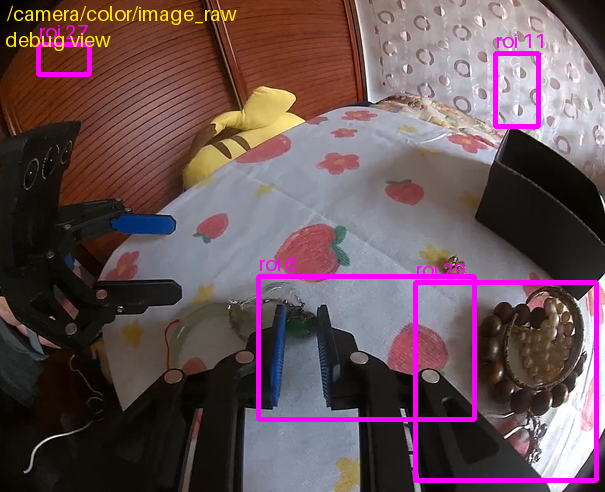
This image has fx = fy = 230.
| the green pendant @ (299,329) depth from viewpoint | 12.6cm |
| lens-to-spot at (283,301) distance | 13.8cm |
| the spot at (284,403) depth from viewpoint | 10.4cm |
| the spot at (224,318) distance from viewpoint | 14.2cm |
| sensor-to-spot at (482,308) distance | 10.9cm |
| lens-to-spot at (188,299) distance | 15.6cm |
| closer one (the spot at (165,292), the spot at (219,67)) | the spot at (165,292) |
